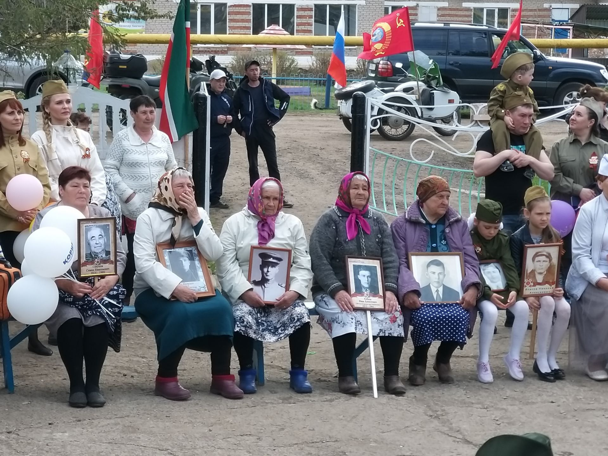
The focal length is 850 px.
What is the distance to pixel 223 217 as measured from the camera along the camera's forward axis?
1023cm

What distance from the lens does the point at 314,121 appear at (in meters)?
18.5

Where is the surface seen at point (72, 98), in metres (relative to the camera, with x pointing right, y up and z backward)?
(-2.02, 1.13, -7.39)

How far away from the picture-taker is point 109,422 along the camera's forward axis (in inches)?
182

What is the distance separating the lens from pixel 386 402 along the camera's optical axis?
16.9 ft

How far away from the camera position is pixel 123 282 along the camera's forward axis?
6828 millimetres

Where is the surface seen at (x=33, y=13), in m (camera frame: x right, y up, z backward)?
(-1.96, 1.56, -6.15)

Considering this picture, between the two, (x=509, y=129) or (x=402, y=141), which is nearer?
(x=509, y=129)

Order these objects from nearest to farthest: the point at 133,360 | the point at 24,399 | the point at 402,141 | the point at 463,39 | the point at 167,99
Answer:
the point at 24,399 → the point at 133,360 → the point at 167,99 → the point at 402,141 → the point at 463,39

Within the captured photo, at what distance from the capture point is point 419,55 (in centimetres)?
1656

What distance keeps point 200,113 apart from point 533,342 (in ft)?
11.4

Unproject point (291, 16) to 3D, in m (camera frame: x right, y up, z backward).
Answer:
(-0.50, 8.29, -33.31)

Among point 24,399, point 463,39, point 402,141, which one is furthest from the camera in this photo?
point 463,39

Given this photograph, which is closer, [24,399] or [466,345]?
[24,399]

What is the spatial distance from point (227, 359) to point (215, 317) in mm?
299

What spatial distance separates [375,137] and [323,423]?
11185mm

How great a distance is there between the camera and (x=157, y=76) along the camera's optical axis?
16422 millimetres

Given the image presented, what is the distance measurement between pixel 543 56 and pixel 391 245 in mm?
14401

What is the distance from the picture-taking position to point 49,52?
6633mm

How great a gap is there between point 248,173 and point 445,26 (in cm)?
820

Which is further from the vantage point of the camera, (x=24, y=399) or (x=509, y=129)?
(x=509, y=129)

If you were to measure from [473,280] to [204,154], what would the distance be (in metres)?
2.92

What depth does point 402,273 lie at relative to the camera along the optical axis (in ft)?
18.3
